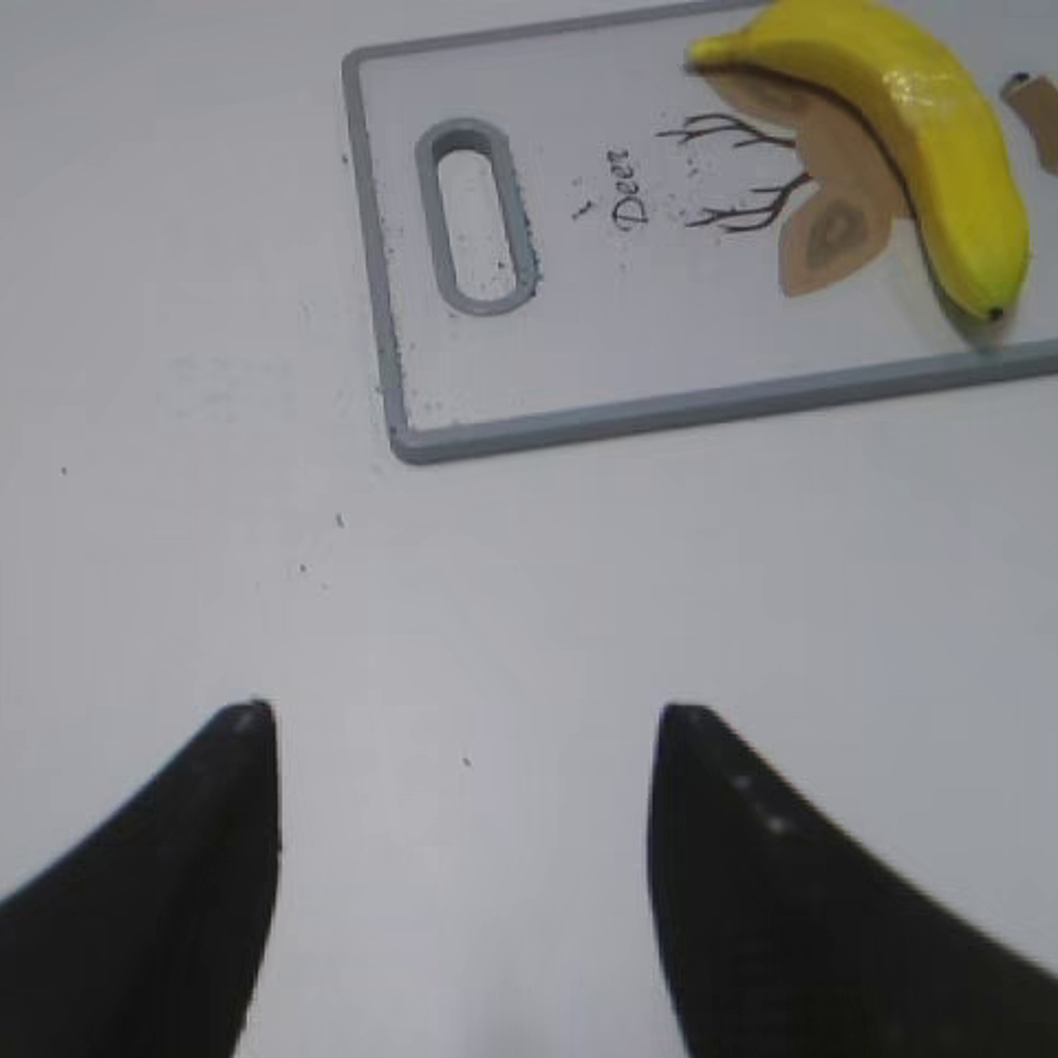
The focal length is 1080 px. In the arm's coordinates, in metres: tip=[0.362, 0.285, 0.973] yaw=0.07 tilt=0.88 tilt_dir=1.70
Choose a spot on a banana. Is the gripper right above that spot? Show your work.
Banana: pixel (900, 120)
Spot straight below the gripper: (506, 990)
Error right in the image ≈ 0.159 m
Error up in the image ≈ 0.306 m
Image right, in the arm's axes = (cos(yaw), sin(yaw)) = (cos(0.07), sin(0.07)) = (0.998, 0.070)
Image up, in the arm's axes = (-sin(yaw), cos(yaw)) = (-0.070, 0.998)
Move = error right * image right + error up * image up = 0.159 * (0.998, 0.070) + 0.306 * (-0.070, 0.998) = (0.137, 0.317) m
Goal = tip + move = (0.362, 0.285) + (0.137, 0.317) = (0.499, 0.602) m
Distance to move = sqrt(0.137^2 + 0.317^2) = 0.345 m
Lined up (within 0.02 m)? 0.345 >= 0.02, so no
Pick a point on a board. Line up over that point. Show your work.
Board: pixel (660, 373)
Spot straight below the gripper: (506, 990)
Error right in the image ≈ 0.062 m
Error up in the image ≈ 0.209 m
Image right, in the arm's axes = (cos(yaw), sin(yaw)) = (cos(0.07), sin(0.07)) = (0.998, 0.070)
Image up, in the arm's axes = (-sin(yaw), cos(yaw)) = (-0.070, 0.998)
Move = error right * image right + error up * image up = 0.062 * (0.998, 0.070) + 0.209 * (-0.070, 0.998) = (0.047, 0.213) m
Goal = tip + move = (0.362, 0.285) + (0.047, 0.213) = (0.409, 0.498) m
Distance to move = sqrt(0.047^2 + 0.213^2) = 0.218 m
Lined up before the move (within 0.02 m)? 0.218 >= 0.02, so no
